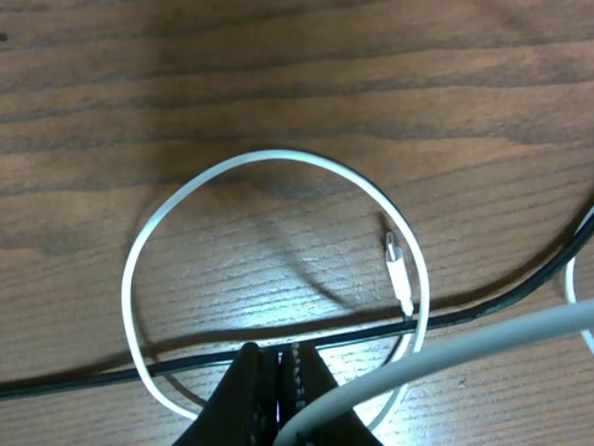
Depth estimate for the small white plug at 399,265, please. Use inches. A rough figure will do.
About 6 in

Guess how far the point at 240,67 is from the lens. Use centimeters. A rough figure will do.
About 13 cm

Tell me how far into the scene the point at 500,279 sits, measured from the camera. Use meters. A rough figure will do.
About 0.16 m

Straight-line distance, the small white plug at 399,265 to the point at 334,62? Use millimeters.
About 76 mm

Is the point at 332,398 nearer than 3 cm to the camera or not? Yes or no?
No

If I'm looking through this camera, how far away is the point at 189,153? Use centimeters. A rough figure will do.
About 14 cm

